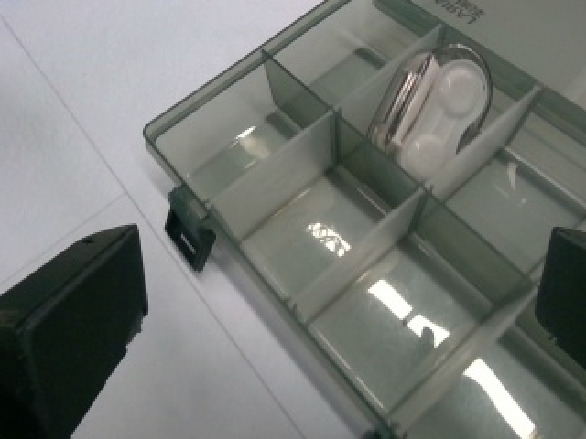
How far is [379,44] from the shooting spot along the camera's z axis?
22.0cm

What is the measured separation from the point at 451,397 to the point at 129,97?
223 mm

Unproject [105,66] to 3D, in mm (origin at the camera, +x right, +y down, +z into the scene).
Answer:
(-114, -93, 244)

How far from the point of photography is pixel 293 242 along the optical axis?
0.597 feet

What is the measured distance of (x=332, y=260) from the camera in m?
0.176

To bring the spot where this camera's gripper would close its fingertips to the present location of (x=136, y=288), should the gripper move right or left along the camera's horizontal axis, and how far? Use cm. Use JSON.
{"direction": "left", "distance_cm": 4.6}

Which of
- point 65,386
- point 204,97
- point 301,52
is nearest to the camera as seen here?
point 65,386

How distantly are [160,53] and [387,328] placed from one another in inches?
8.04

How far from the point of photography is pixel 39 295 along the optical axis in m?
0.062

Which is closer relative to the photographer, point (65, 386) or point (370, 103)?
point (65, 386)

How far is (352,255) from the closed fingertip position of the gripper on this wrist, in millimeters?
27

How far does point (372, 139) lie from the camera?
0.531 feet

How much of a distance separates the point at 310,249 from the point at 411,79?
0.083 metres

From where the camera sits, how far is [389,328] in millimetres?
161

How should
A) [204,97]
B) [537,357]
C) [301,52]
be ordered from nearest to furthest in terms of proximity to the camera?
[537,357]
[204,97]
[301,52]

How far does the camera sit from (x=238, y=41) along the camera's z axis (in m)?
0.238

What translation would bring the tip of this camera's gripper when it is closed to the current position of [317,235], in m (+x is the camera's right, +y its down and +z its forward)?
(0.000, 0.001, 0.070)

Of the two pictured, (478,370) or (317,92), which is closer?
(478,370)

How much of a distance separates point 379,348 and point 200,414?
3.01 inches

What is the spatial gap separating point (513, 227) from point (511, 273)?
2.06 inches

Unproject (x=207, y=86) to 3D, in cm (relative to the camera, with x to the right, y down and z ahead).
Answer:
(-3.6, -5.7, 17.1)

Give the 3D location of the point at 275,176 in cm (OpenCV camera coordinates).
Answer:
(-0.7, -1.8, 16.5)

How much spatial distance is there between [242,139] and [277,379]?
11.8 centimetres

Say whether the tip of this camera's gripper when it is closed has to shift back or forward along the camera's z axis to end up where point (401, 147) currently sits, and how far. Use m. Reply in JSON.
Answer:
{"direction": "forward", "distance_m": 0.046}

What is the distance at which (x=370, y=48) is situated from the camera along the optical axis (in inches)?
8.67

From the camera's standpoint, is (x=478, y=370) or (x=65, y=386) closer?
(x=65, y=386)

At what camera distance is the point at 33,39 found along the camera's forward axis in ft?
0.861
